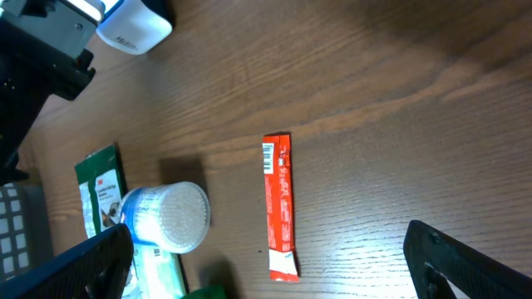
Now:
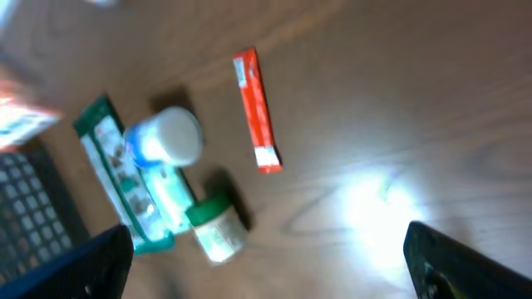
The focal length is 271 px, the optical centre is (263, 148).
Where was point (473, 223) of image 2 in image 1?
out of view
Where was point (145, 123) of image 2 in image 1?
[149, 194]
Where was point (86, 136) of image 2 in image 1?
[85, 184]
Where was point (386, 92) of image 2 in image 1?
[448, 221]
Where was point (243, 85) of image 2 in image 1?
[268, 174]
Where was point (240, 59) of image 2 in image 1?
[271, 145]
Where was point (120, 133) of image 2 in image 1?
[121, 191]
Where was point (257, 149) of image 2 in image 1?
[272, 250]
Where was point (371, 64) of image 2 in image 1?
[431, 183]
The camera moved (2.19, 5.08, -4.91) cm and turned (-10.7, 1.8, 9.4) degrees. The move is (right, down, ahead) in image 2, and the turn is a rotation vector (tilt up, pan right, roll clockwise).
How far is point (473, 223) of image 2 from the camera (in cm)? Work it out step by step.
Same point in image 1: out of view, so can't triangulate
Depth by eye ≈ 27.6 cm
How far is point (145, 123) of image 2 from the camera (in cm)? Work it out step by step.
Same point in image 1: (149, 194)
Lens distortion: small
With the camera's turn undone = (149, 194) rotated by (10.7, -1.8, -9.4) degrees = (146, 162)
Parallax in y = 162 − 123 = 39 px
Pixels from centre = 162 − 148 = 14 px
Depth = (focal length × move down − pixels from centre × move ahead) / parallax = (271 × 5.08 − 14 × (-4.91)) / 39 = (1376.68 − (-68.74)) / 39 = 1445.42 / 39 = 37.1 cm
